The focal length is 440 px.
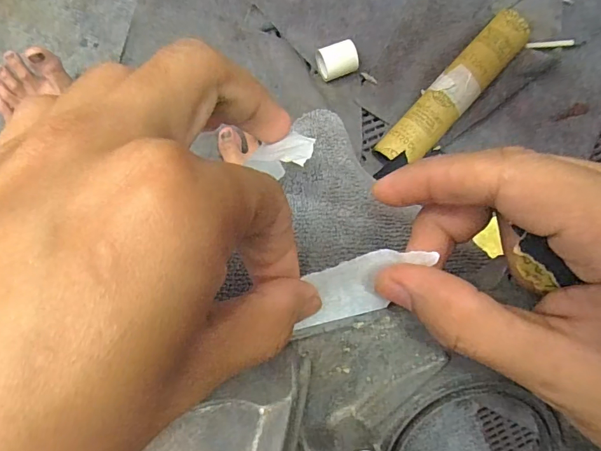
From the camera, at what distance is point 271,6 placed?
645 mm

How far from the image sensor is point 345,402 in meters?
0.166

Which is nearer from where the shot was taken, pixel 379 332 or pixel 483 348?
pixel 483 348

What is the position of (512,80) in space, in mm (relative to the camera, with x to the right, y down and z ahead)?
(330, -227, 697)

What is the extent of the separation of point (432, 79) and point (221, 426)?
65.3 centimetres

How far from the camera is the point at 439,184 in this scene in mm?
136

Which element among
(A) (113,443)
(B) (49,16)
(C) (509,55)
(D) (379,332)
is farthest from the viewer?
(C) (509,55)

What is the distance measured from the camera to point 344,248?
0.178 m

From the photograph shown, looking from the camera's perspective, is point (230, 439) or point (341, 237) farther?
point (341, 237)

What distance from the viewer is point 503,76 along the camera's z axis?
688 mm

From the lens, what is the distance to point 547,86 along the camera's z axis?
2.387 ft

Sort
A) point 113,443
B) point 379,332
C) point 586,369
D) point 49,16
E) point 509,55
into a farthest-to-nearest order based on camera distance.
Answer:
point 509,55 → point 49,16 → point 379,332 → point 586,369 → point 113,443

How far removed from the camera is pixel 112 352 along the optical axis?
0.240 feet

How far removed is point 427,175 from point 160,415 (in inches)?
3.97

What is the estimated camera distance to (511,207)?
4.86 inches

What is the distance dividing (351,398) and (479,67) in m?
0.612

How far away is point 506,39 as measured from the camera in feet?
2.135

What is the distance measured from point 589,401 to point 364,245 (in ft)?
0.288

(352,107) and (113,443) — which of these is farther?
(352,107)

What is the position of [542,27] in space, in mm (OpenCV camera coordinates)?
(385, -315, 713)

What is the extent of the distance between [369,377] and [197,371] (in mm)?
87

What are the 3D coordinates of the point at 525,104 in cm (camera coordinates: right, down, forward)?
(36.4, -19.6, 72.5)

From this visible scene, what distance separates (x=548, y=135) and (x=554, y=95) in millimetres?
65
